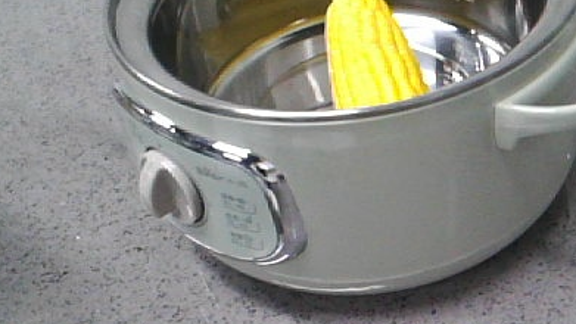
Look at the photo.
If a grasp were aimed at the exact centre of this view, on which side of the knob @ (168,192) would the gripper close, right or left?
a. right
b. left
a
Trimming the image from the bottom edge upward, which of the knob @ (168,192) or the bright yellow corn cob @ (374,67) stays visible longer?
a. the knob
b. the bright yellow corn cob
b
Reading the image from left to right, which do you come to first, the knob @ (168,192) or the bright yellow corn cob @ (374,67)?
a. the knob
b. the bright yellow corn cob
a
